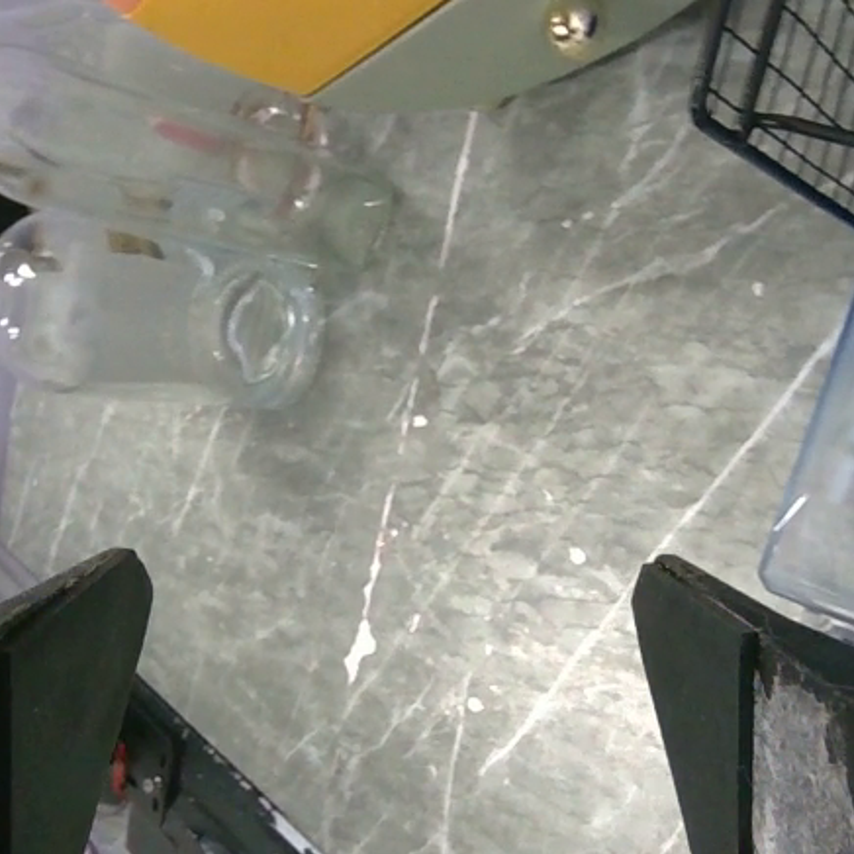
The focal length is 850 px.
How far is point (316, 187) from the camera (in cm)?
43.1
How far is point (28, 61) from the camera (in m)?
0.336
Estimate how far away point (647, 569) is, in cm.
14.8
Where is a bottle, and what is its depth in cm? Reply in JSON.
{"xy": [87, 147], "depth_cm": 35.4}
